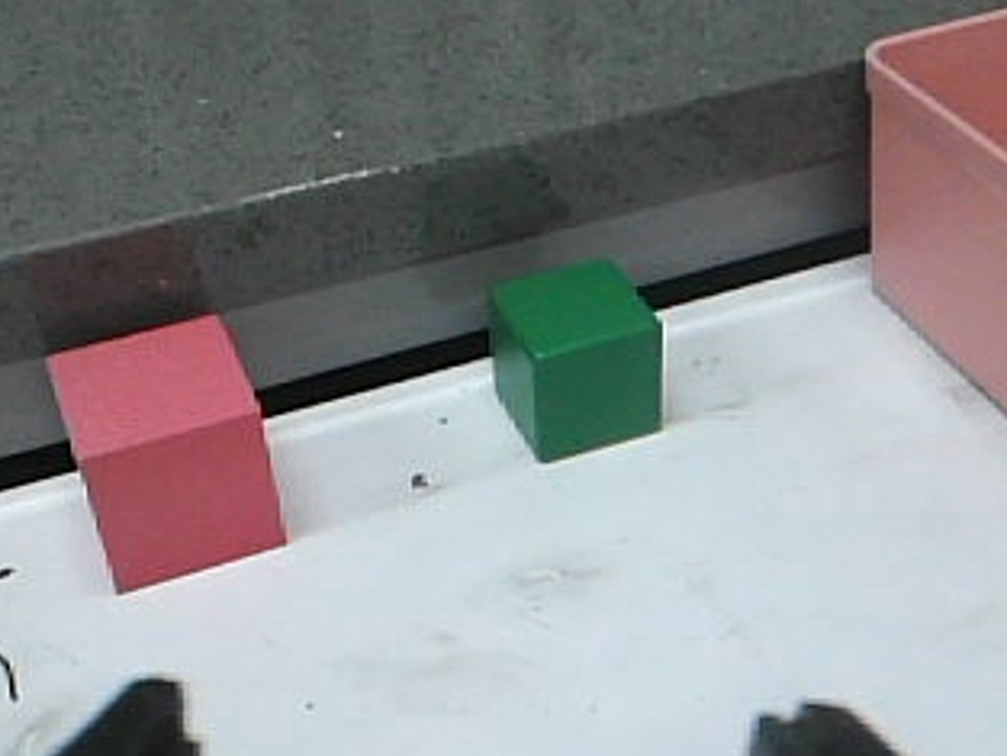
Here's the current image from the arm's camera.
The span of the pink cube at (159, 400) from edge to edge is 5.8 cm.
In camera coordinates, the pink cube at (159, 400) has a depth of 50.8 cm.
